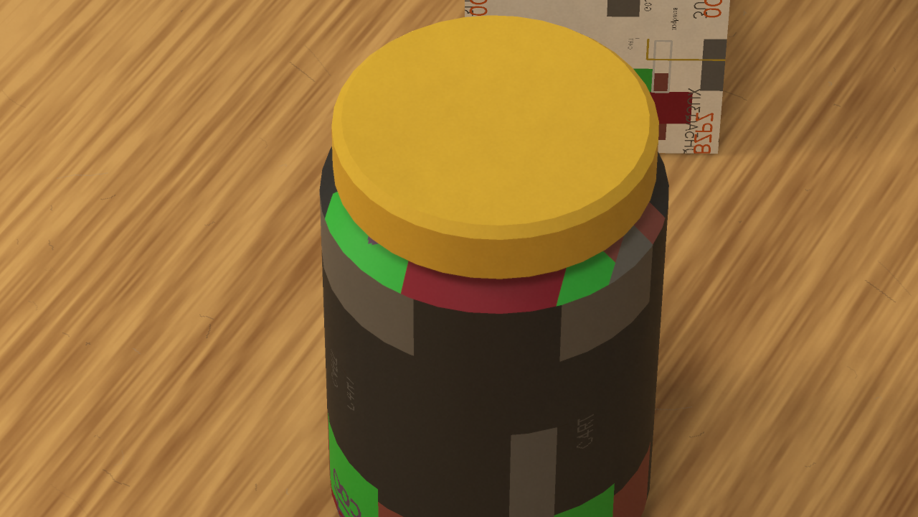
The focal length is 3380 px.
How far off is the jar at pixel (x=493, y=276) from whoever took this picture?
About 67.4 centimeters.
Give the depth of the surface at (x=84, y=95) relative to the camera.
About 86.4 centimeters.
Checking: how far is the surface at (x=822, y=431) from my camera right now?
About 78.3 centimeters.
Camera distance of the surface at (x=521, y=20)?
About 71.0 centimeters.
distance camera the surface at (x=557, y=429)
About 70.6 centimeters.
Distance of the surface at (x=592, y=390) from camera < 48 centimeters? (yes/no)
No.
